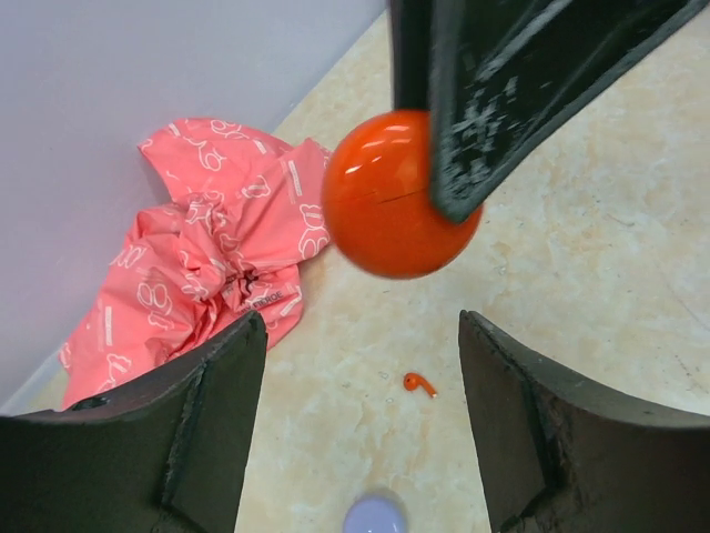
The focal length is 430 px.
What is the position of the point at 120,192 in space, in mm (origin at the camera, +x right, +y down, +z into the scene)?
(-315, -98, 565)

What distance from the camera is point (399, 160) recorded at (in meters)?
0.11

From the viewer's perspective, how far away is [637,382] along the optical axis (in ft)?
1.11

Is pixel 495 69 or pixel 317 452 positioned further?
pixel 317 452

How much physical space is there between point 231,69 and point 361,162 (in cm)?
59.8

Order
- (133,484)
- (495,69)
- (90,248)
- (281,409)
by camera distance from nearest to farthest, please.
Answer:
(133,484)
(495,69)
(281,409)
(90,248)

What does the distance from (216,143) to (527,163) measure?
14.74 inches

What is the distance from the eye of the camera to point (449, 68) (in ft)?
0.32

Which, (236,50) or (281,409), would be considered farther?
(236,50)

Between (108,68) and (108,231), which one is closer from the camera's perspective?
(108,68)

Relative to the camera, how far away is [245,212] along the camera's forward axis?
0.48m

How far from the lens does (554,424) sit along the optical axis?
7.4cm

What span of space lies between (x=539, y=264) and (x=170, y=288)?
1.233ft

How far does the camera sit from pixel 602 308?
0.38 m

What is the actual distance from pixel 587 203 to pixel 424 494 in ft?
1.05

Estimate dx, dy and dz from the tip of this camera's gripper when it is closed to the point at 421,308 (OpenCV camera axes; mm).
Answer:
(60, 22, 287)

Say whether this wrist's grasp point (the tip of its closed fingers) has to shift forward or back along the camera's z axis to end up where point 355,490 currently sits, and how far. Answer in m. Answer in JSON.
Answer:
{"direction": "forward", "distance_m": 0.214}

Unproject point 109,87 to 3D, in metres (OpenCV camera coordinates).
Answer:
(-0.299, -0.214, 0.510)

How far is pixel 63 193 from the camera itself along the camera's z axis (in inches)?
20.30

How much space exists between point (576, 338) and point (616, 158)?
0.701 ft

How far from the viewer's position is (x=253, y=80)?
653 mm

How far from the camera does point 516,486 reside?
0.09m

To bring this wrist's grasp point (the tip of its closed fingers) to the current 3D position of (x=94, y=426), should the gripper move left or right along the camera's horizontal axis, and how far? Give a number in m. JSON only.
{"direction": "left", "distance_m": 0.037}

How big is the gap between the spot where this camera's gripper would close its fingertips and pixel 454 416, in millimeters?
258

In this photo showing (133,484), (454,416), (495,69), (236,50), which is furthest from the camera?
(236,50)

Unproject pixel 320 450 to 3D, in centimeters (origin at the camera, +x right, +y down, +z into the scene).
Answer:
(-3.7, 16.6, 39.2)

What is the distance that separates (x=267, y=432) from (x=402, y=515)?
14.9 cm
